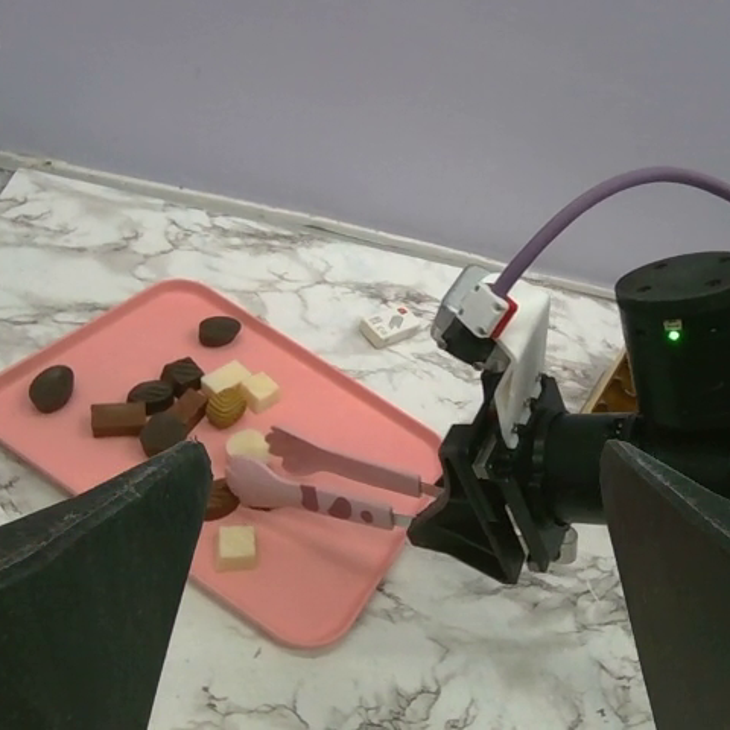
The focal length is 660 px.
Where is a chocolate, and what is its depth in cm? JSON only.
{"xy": [55, 380], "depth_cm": 46.4}
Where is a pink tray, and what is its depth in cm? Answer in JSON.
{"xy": [301, 596], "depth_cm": 44.0}
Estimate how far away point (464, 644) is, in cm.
45.8
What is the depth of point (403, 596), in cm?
46.7
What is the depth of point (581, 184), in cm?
76.3
